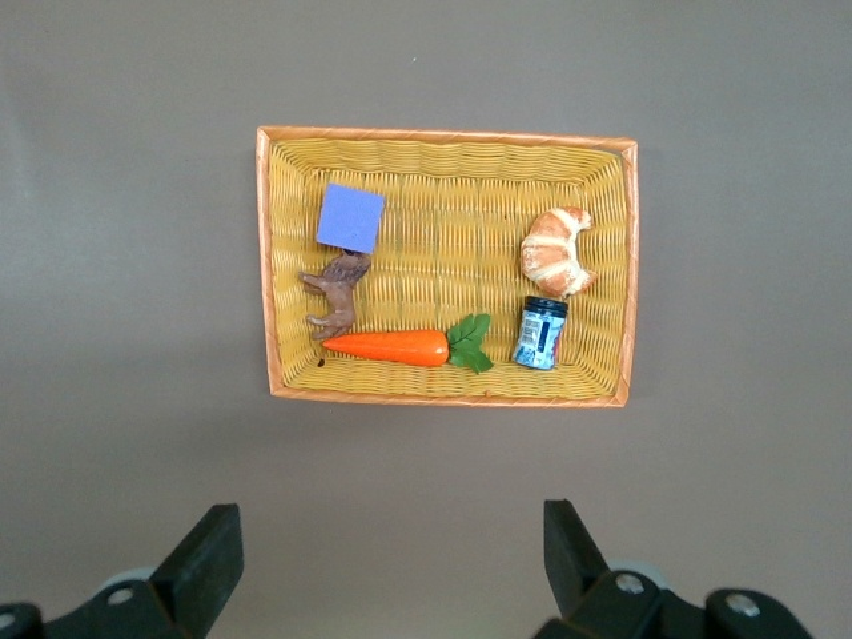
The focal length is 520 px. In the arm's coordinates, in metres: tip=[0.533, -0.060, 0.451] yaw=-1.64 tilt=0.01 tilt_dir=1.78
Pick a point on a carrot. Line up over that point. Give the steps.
Carrot: pixel (427, 346)
Where the gripper would land: (420, 327)
Offset right in the image ≈ 0.009 m
Offset up in the image ≈ -0.019 m
Image right, in the arm's axes = (cos(yaw), sin(yaw)) = (cos(-1.64), sin(-1.64)) = (-0.069, -0.998)
Image up, in the arm's axes = (-sin(yaw), cos(yaw)) = (0.998, -0.069)
Move = offset right * image right + offset up * image up = 0.009 * (-0.069, -0.998) + (-0.019) * (0.998, -0.069) = (-0.020, -0.008) m
New position = tip + move = (0.533, -0.060) + (-0.020, -0.008) = (0.513, -0.068) m
Length of the move = sqrt((-0.020)^2 + (-0.008)^2) = 0.022 m
Lined up before the move (within 0.02 m)? 0.022 >= 0.02, so no
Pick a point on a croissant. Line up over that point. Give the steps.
Croissant: pixel (549, 249)
Where the gripper would land: (420, 327)
Offset right in the image ≈ 0.141 m
Offset up in the image ≈ 0.088 m
Image right, in the arm's axes = (cos(yaw), sin(yaw)) = (cos(-1.64), sin(-1.64)) = (-0.069, -0.998)
Image up, in the arm's axes = (-sin(yaw), cos(yaw)) = (0.998, -0.069)
Move = offset right * image right + offset up * image up = 0.141 * (-0.069, -0.998) + 0.088 * (0.998, -0.069) = (0.078, -0.147) m
New position = tip + move = (0.533, -0.060) + (0.078, -0.147) = (0.611, -0.207) m
Length of the move = sqrt(0.078^2 + (-0.147)^2) = 0.166 m
Lined up before the move (within 0.02 m)? 0.166 >= 0.02, so no
